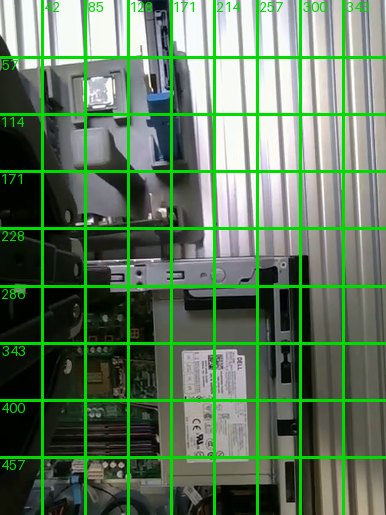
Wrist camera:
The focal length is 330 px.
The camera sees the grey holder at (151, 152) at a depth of 34 centimeters.
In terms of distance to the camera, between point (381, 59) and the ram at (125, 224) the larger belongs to point (381, 59).
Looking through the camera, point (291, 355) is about 21 centimeters away.
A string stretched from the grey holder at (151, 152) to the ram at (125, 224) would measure 9 centimeters.
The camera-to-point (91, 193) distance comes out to 38 centimeters.
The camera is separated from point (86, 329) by 36 centimeters.
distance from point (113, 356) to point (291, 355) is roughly 22 centimeters
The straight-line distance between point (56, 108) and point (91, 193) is 11 centimeters.
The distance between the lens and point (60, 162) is 37 centimeters.
